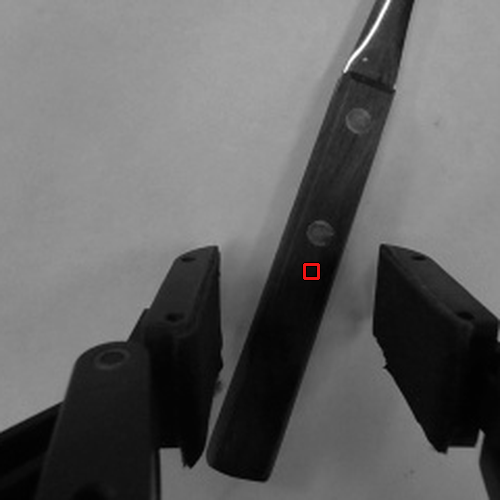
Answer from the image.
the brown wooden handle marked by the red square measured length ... 3.8 inches
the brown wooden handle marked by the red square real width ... 0.6 inches
